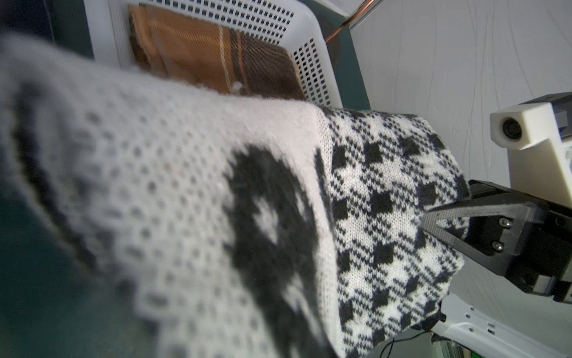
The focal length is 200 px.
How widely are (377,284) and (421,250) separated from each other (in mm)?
52

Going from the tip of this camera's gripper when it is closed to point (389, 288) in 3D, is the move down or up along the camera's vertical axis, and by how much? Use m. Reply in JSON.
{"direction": "down", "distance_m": 0.045}

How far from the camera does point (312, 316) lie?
0.086 meters

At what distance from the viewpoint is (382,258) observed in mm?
179

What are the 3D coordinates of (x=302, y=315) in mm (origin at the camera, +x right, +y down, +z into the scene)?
(7, 51, 78)

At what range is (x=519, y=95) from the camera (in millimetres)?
459

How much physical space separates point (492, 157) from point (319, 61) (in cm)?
50.4

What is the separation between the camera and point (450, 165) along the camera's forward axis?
0.640 ft

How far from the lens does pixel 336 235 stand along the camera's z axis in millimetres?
159

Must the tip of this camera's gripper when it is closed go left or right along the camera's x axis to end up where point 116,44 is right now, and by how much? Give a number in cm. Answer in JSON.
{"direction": "left", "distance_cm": 15.7}

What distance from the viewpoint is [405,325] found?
0.671 ft

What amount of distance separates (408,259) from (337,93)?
28.6 centimetres

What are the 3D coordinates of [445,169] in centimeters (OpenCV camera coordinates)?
(15.6, -0.6, 19.2)

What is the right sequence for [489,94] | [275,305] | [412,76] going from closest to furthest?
[275,305], [489,94], [412,76]

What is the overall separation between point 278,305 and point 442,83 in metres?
0.709

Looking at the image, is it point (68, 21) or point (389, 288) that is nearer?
point (389, 288)

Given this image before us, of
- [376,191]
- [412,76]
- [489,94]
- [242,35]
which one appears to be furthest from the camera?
[412,76]

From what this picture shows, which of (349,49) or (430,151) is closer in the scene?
(430,151)

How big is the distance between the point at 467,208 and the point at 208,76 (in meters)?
0.345

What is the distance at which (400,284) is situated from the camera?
0.186m

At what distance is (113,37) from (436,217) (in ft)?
1.104

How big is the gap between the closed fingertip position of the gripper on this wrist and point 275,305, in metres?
0.024

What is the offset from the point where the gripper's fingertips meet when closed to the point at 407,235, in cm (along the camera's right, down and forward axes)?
(11.3, 0.0, 8.7)

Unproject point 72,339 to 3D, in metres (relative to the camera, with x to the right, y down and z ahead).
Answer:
(-0.219, 0.158, 0.206)

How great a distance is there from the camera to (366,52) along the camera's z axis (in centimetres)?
67.4

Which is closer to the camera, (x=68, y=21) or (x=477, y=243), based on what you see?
(x=477, y=243)

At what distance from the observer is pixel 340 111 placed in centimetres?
17.5
